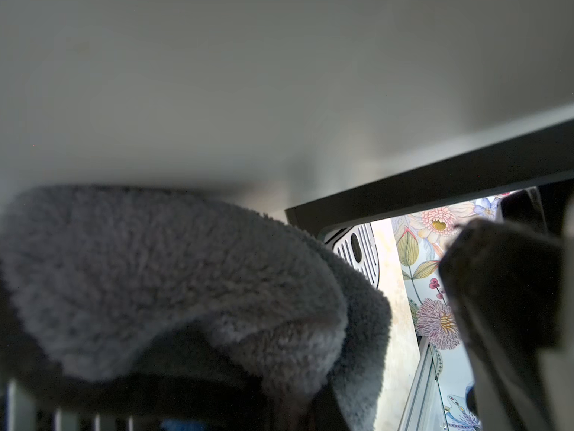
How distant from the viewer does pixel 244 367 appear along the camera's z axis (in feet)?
0.225

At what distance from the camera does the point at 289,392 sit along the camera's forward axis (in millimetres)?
63

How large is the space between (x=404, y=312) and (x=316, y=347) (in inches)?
16.07

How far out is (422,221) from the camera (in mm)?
490

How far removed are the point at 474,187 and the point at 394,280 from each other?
30.0cm

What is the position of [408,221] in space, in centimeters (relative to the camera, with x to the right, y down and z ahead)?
(24.7, 1.1, 50.4)

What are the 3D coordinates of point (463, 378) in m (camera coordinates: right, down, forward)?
(0.335, 0.288, 0.478)

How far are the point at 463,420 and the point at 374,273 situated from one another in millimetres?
446

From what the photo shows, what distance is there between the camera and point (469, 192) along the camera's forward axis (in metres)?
0.133

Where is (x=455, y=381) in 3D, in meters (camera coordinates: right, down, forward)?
(0.324, 0.298, 0.487)

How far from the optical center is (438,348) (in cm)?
49.8

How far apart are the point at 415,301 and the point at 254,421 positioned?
543 millimetres

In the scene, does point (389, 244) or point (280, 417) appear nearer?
point (280, 417)

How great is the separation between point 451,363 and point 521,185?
1.655 ft

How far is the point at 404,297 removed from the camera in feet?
1.399

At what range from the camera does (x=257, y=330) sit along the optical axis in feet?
0.218

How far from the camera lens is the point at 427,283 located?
49.8cm

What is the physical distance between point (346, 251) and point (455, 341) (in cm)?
41.3

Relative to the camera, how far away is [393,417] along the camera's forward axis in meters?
0.308
